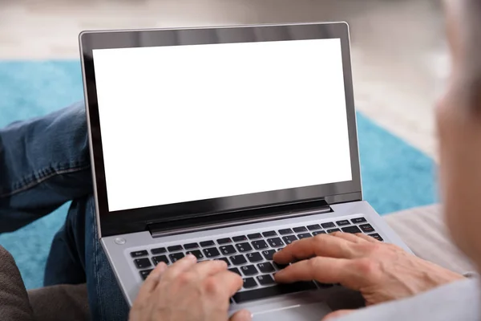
(1) What is the Euclidean distance between point <46, 168> and the laptop screen bezel @ <221, 203> in centimetres? Format: JSON
Solution: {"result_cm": 24.4}
(2) is point <463, 170> closer than 100 centimeters to the camera
Format: JSON
Solution: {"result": true}
(3) How far does the camera sit from the keyboard key @ <272, 291> in centimetres? Format: JSON
Solution: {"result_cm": 99.1}
(4) Checking: how far is the laptop screen bezel @ <221, 203> from my camera right now in centimetres? Format: JSON
Solution: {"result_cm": 109.6}
